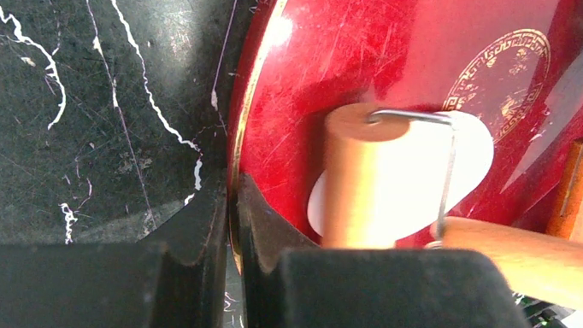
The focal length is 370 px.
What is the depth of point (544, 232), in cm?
25.1
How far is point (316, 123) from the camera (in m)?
0.146
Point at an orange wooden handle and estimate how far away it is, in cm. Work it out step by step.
Pixel: (552, 268)
Opposite edges: (520, 292), (534, 232)
Size in the image = sqrt((534 - 520)^2 + (292 - 232)^2) = 62 px
Physical size ≈ 2.3 cm
Distance from the camera = focal length * physical size / size in the image = 370 * 2.3 / 62 = 13.7 cm
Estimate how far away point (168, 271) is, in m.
0.040
